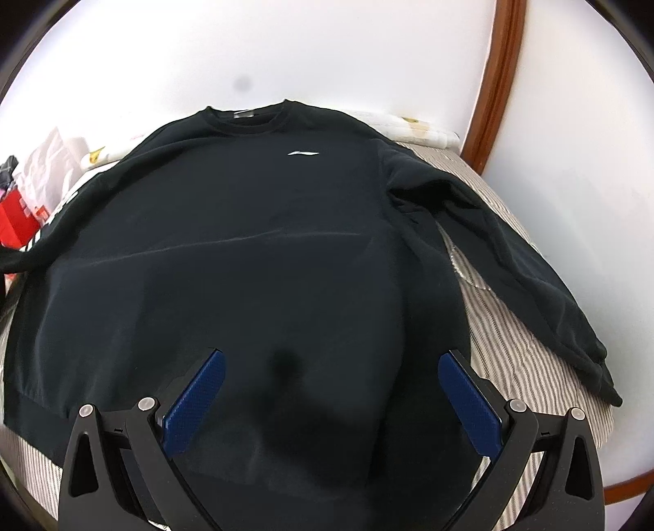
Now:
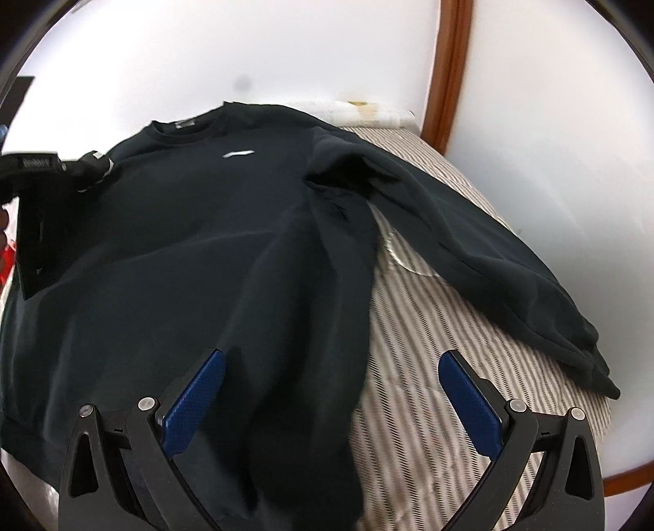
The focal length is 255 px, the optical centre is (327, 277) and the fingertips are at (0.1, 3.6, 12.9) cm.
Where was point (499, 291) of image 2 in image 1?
[538, 306]
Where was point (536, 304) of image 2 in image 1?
[563, 318]
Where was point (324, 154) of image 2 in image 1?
[412, 173]
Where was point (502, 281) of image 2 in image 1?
[542, 298]
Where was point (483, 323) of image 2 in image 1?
[524, 332]
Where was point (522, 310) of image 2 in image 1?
[554, 323]
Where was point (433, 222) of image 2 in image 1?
[498, 246]
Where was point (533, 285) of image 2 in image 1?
[562, 302]
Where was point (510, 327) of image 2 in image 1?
[543, 337]
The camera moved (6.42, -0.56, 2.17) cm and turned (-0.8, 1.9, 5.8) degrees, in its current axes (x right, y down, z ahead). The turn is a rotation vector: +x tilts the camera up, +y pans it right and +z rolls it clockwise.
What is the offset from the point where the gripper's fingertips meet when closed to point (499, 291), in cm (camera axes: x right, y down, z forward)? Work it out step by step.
Match in image 1: (538, 306)
Lens distortion: too large to triangulate
Depth ≈ 16.3 cm
Right of the camera ≈ 13.2 cm
Down from the camera ≈ 1.1 cm
Offset = (right, down, depth) - fingertips = (13.2, 1.1, 16.3) - (0.1, 3.6, 12.9) = (13.1, -2.5, 3.4) cm
Between the fingers? no
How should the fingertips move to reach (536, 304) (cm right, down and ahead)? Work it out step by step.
Match in image 1: (563, 318)
Lens distortion: too large to triangulate
Depth ≈ 15.6 cm
Right of the camera ≈ 17.3 cm
Down from the camera ≈ 2.2 cm
Offset = (right, down, depth) - fingertips = (17.3, 2.2, 15.6) - (0.1, 3.6, 12.9) = (17.2, -1.4, 2.7) cm
Between the fingers? no
